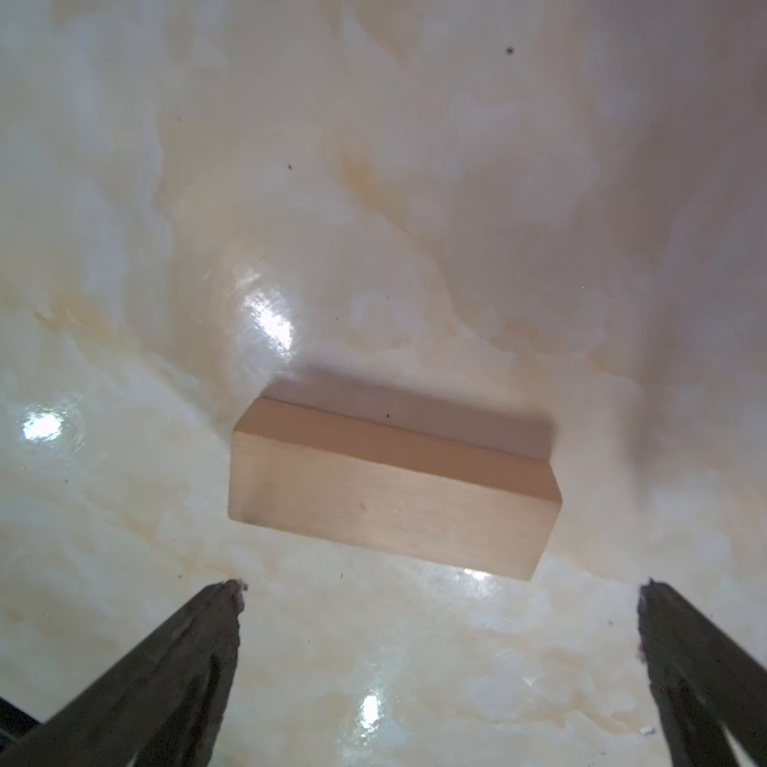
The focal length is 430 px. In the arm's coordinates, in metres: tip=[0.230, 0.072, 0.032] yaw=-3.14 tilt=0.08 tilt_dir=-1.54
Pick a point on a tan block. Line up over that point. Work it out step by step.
Tan block: at (396, 491)
Where the gripper would land: (430, 574)
Error right in the image ≈ -0.007 m
Error up in the image ≈ 0.023 m
Image right, in the arm's axes = (cos(yaw), sin(yaw)) = (cos(-3.14), sin(-3.14)) = (-1.000, -0.002)
Image up, in the arm's axes = (-sin(yaw), cos(yaw)) = (0.002, -1.000)
Move = error right × image right + error up × image up = -0.007 × (-1.000, -0.002) + 0.023 × (0.002, -1.000) = (0.007, -0.023) m
Target = tip + move = (0.230, 0.072) + (0.007, -0.023) = (0.237, 0.049) m
Distance to move = √(0.007² + (-0.023)²) = 0.024 m
Lined up before moving (within 0.02 m)? 0.024 ≥ 0.02, so no
